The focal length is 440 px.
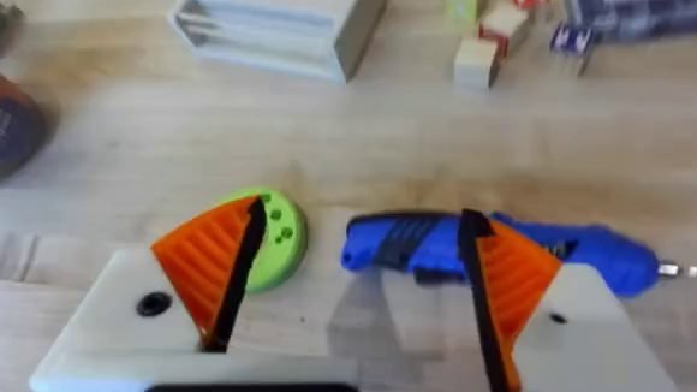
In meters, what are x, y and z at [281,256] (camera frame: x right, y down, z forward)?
(-0.052, 0.047, 0.341)

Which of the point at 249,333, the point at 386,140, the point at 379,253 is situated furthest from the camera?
the point at 386,140

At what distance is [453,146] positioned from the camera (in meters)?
0.367

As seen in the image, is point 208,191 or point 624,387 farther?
point 208,191

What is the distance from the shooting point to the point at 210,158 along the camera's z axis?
416mm

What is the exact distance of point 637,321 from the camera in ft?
0.948

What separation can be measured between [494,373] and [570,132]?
0.269 m

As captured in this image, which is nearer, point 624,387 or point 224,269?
point 624,387

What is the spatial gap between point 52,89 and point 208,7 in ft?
0.719

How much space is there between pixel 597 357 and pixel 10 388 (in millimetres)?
447

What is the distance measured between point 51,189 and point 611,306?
19.38 inches

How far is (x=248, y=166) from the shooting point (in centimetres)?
40.4

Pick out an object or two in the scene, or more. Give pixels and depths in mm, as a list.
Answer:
- blue screwdriver [412, 241]: 305 mm

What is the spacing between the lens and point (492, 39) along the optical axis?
374mm

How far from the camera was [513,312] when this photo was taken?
148 millimetres

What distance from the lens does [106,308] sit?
14.4cm

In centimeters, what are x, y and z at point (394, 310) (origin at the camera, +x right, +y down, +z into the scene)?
(3.4, 8.5, 32.6)

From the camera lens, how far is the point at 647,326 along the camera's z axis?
11.30 inches
